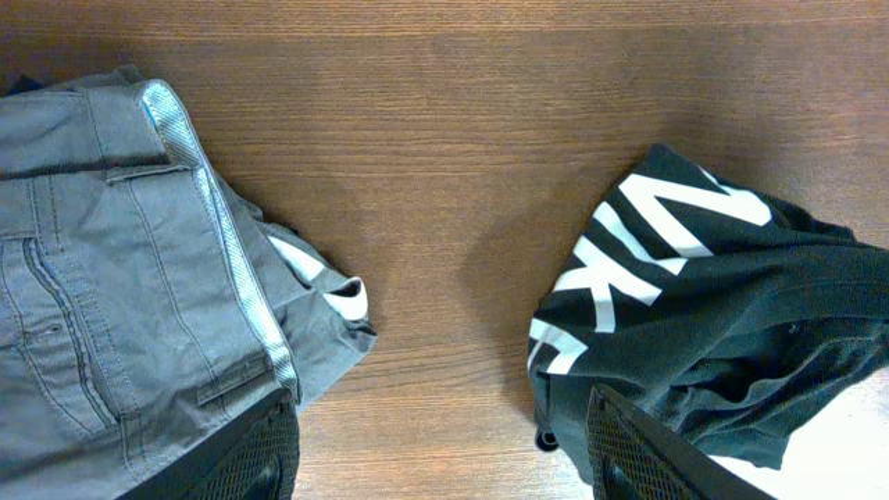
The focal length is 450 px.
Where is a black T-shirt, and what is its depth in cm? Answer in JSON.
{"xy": [714, 310], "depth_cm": 29.5}
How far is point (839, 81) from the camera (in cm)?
35.2
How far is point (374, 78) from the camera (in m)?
0.34
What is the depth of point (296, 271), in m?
0.32
